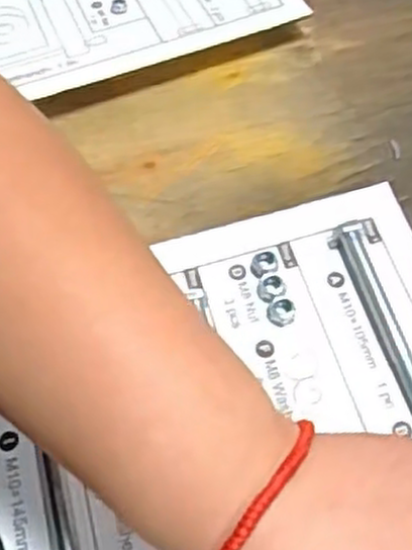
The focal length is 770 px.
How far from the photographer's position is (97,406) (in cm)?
25.1

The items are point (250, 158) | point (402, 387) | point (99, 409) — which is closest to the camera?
point (99, 409)

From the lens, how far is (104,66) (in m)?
0.46

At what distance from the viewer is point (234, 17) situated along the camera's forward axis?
0.48 meters

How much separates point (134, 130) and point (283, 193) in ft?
0.32

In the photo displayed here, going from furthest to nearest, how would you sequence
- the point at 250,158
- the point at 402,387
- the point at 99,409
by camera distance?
the point at 250,158
the point at 402,387
the point at 99,409

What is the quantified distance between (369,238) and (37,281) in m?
0.20

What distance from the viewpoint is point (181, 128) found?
45.2cm

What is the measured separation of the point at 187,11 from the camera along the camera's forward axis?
1.585 ft

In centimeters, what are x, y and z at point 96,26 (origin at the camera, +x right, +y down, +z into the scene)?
(-7.0, -15.8, 48.1)

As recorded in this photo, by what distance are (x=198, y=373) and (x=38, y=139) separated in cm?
10.6

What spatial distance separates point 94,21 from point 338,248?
0.22 meters

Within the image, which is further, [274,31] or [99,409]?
[274,31]

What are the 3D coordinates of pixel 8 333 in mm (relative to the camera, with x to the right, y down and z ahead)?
(-64, 18, 257)

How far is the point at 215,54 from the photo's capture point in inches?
18.73

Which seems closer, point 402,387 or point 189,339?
point 189,339

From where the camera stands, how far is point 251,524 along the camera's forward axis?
24.7cm

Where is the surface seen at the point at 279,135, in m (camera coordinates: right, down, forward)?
(0.043, -0.082, 0.450)

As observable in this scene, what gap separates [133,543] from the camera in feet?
1.12

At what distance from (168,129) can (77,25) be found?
3.94 inches

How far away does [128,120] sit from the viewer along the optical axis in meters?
0.46

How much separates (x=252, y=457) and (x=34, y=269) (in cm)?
9.3

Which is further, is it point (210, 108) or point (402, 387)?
point (210, 108)
